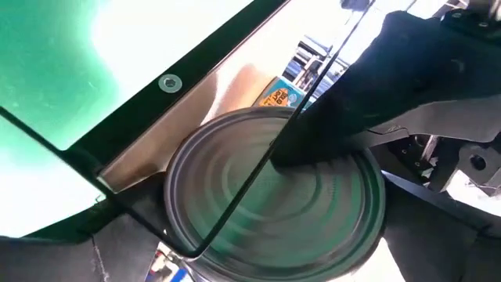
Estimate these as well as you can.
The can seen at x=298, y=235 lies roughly 0.027 m from the fingertips.
